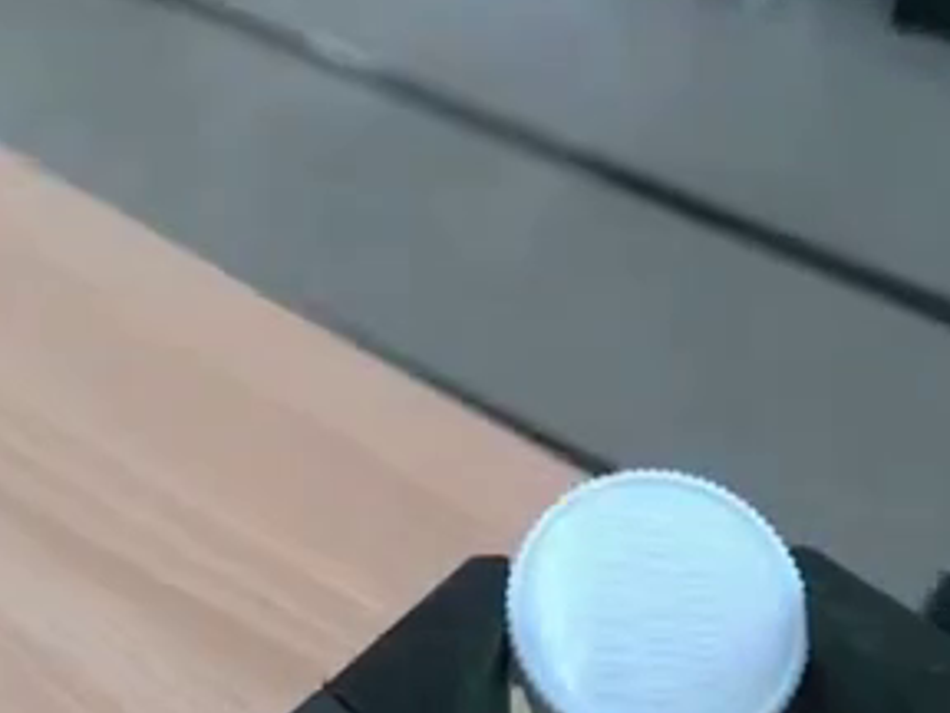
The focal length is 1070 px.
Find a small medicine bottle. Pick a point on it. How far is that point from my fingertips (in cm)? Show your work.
Where the fingertips would meet: at (636, 602), depth ≈ 10.9 cm
Small medicine bottle: at (654, 638), depth ≈ 8.8 cm
Ahead = object depth - fingertip depth = 8.8 - 10.9 = -2.1 cm
Right of the fingertips ≈ -0.1 cm
Down from the fingertips ≈ -0.1 cm
Straight-line distance = √(ahead² + right² + down²) = √((-2.1)² + (-0.1)² + (-0.1)²) = 2.1 cm
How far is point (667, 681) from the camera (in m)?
0.086
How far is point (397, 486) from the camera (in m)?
0.284
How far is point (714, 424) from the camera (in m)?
1.654
